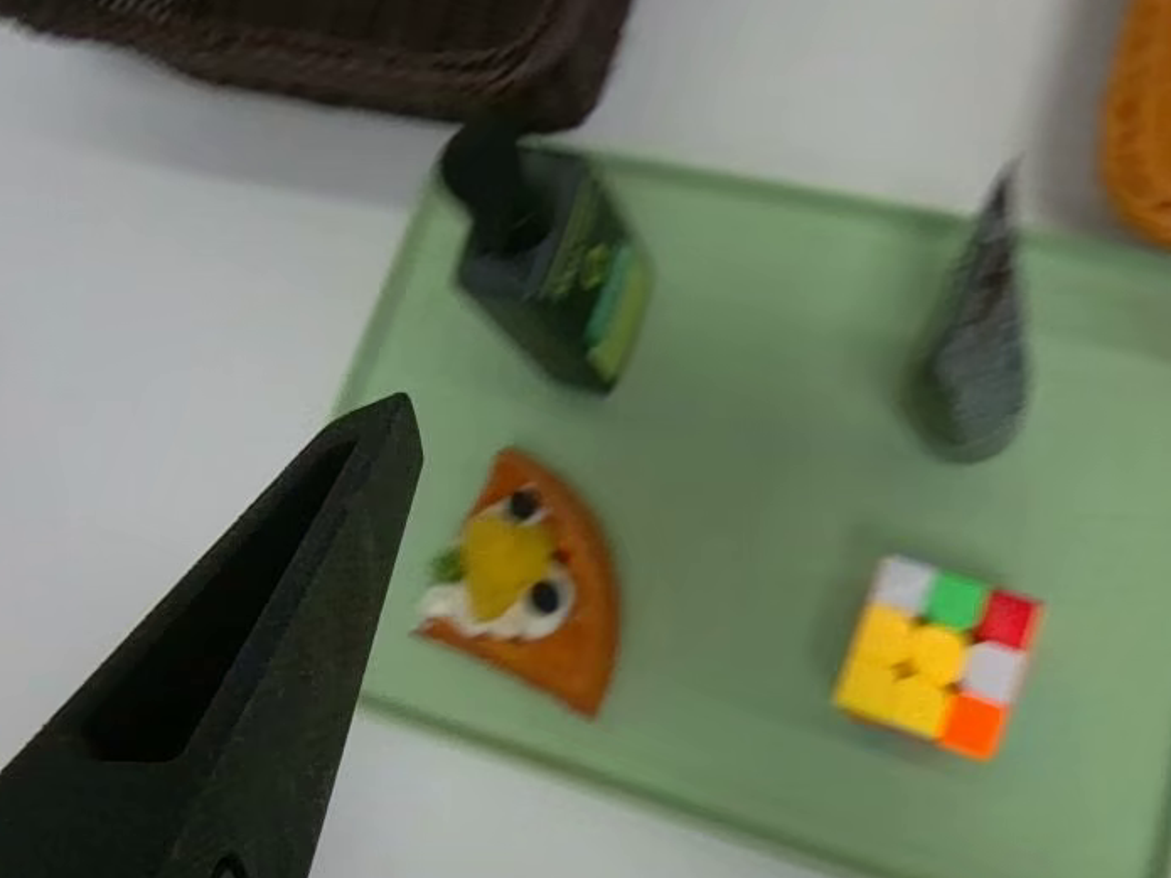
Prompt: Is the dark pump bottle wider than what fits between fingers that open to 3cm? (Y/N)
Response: Y

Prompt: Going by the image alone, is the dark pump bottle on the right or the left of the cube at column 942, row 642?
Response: left

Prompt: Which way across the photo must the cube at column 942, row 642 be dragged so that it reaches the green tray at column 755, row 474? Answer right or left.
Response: left

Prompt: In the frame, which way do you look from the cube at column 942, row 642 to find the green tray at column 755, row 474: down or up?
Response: up

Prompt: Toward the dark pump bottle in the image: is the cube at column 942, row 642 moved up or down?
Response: up

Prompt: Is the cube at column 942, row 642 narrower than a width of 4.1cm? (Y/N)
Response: N

